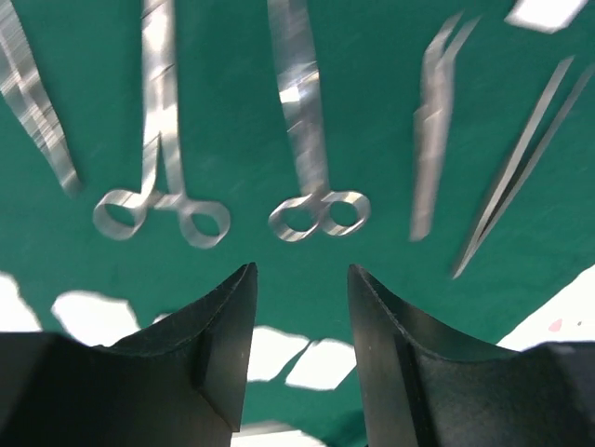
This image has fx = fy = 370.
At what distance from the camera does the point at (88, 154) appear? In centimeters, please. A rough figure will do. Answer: ~18 cm.
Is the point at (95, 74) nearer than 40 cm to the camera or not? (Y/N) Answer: Y.
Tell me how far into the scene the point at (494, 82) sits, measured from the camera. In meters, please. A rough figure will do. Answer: ~0.16 m.
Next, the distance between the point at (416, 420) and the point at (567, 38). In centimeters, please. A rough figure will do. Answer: ~17 cm.
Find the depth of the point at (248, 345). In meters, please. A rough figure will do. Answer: ~0.13 m.
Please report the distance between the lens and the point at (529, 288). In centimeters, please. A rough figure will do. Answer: ~25 cm.
